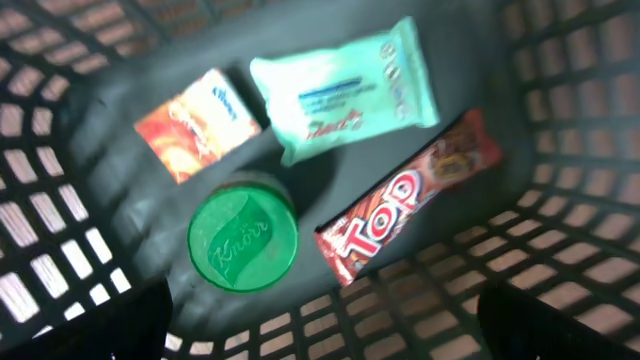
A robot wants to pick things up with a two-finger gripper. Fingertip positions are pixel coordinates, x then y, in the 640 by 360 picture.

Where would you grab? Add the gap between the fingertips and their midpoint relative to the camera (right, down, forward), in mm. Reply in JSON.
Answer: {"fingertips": [[185, 205], [309, 247]], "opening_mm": 87, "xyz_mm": [-49, 32, 219]}

